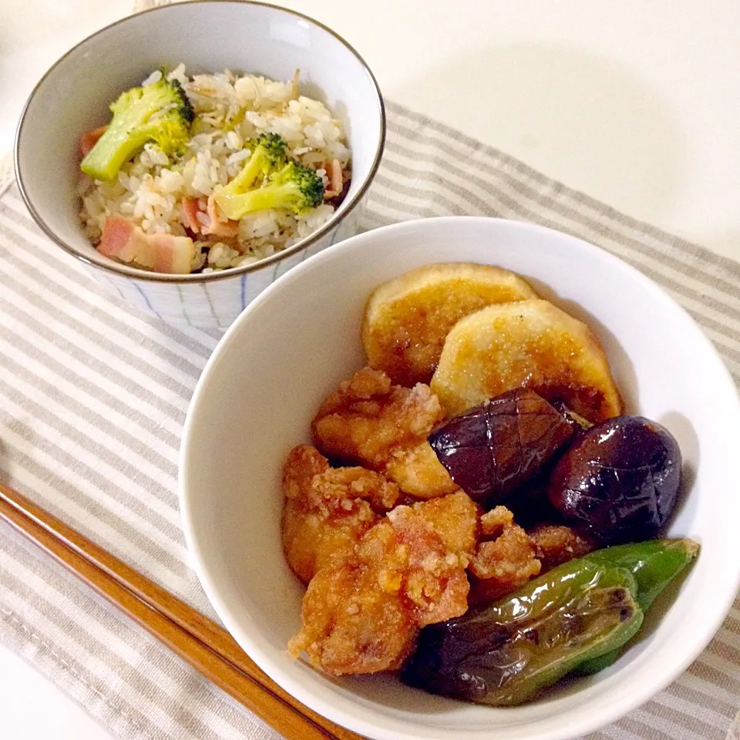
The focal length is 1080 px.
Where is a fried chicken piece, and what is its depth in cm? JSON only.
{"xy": [390, 588], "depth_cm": 27.0}
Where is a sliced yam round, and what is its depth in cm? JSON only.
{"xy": [526, 360], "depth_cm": 29.5}
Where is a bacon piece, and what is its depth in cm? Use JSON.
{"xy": [146, 247], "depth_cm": 34.9}
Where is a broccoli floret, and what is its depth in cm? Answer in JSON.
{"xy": [141, 126], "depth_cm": 36.6}
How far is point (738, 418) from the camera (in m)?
0.265
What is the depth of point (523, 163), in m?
0.402
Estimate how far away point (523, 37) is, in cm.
43.9
